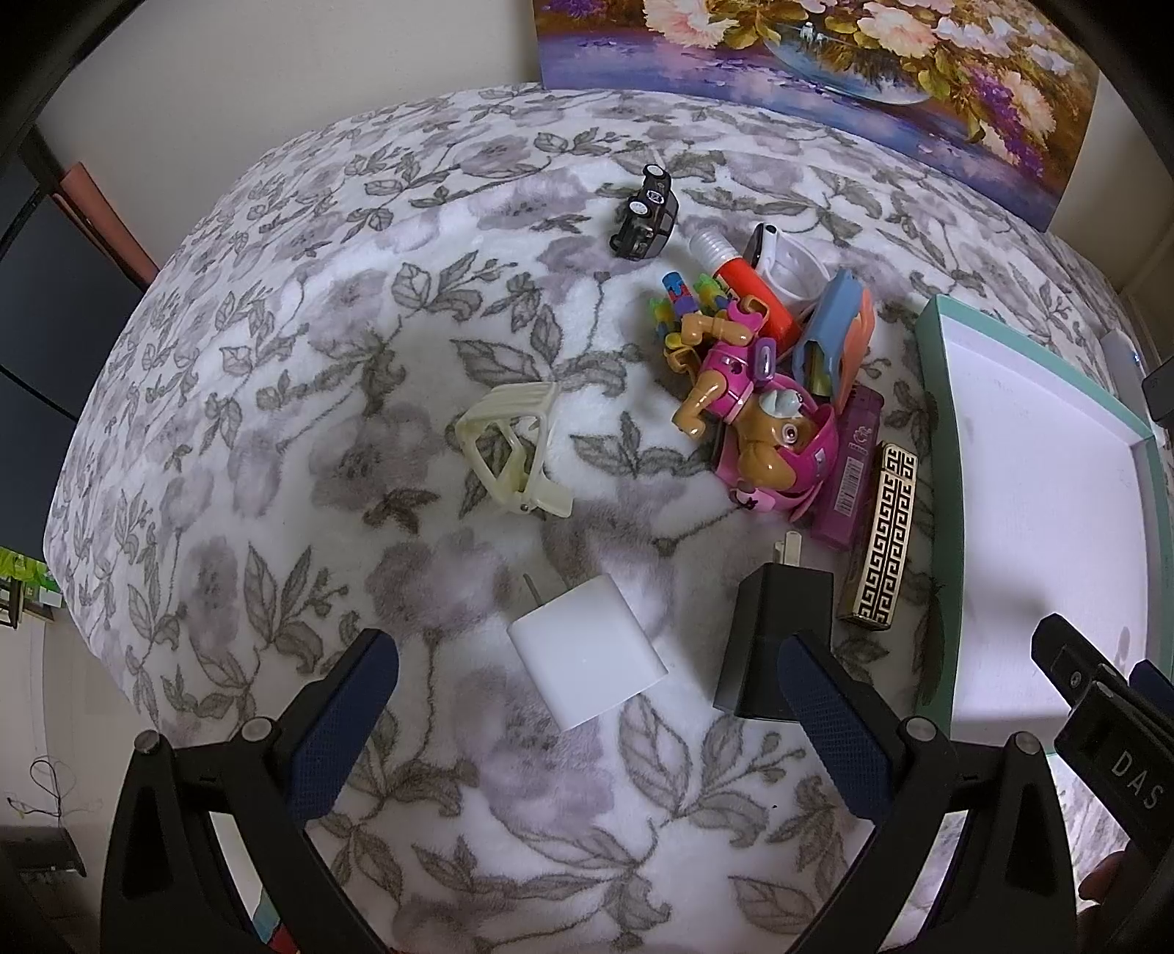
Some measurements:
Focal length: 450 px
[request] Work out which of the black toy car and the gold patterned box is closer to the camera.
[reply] gold patterned box
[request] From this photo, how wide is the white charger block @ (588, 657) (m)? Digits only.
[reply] 0.040
